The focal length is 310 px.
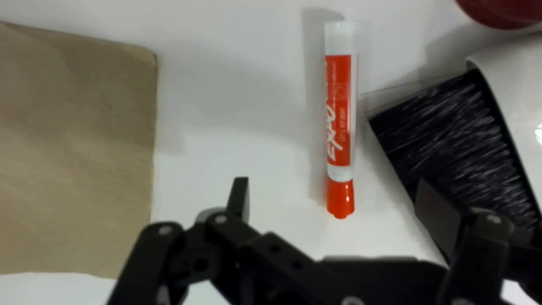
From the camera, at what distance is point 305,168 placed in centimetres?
20.4

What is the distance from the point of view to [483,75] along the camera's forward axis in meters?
0.16

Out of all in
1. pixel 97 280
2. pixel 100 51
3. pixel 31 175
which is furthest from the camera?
pixel 97 280

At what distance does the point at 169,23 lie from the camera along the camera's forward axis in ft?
0.56

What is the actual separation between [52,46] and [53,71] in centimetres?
1.4

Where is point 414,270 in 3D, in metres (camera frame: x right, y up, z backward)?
(0.041, -0.034, -0.091)

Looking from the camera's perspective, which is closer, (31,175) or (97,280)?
(31,175)

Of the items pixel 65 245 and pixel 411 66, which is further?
pixel 65 245

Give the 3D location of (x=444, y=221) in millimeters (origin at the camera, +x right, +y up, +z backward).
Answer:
(74, -29, -134)

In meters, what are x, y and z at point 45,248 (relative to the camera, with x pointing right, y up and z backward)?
(-0.157, -0.065, -0.215)

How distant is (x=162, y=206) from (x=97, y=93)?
8.1cm

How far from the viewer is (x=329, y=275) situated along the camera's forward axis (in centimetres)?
7.8

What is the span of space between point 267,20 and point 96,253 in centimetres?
19.4

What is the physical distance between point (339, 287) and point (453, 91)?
14.3 centimetres

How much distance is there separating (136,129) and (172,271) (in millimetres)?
119

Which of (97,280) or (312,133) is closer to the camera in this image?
(312,133)

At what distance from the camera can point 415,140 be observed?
0.18m

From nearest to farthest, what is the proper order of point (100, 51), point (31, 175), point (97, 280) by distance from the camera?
1. point (100, 51)
2. point (31, 175)
3. point (97, 280)

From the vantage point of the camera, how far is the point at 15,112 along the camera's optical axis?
182 millimetres

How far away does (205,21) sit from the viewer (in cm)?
17.0

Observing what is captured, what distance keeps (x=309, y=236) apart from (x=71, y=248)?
166mm

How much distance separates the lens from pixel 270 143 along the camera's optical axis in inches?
7.76

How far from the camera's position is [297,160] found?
202 mm
